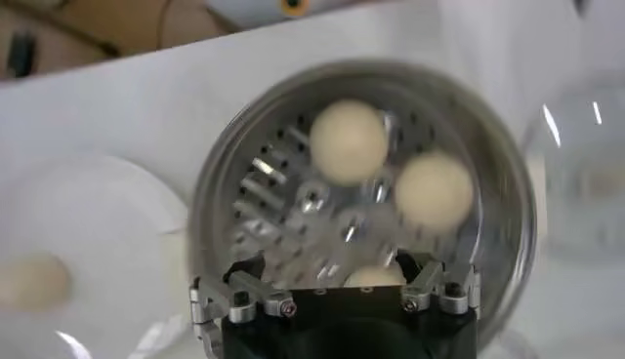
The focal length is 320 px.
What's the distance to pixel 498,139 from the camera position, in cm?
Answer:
About 26.3 cm
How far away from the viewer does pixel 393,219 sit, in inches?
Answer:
About 13.3 in
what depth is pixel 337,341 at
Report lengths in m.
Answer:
About 0.128 m
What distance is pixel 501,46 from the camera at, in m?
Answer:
About 0.460 m
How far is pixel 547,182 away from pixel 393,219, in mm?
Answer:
About 315 mm
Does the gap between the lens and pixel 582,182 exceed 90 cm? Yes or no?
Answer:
No
